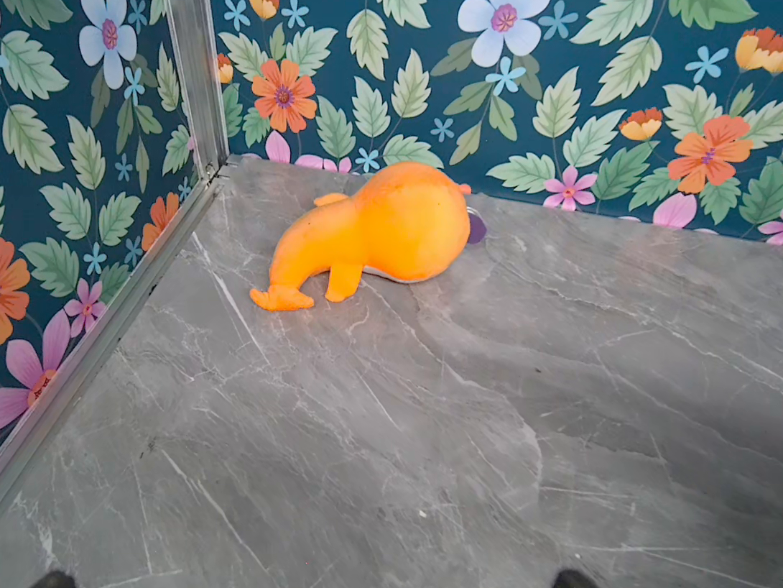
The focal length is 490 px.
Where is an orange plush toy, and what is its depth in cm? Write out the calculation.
Pixel: (395, 230)
Edges: (273, 256), (466, 208)
Apparent size = √((466 − 273)² + (256 − 208)²) = 199 px
Physical size ≈ 18.7 cm
Distance from the camera = focal length × physical size ÷ apparent size = 490 × 18.7 ÷ 199 = 46.0 cm
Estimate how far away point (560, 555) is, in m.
0.33
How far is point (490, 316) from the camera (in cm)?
47.0
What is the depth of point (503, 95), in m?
0.54
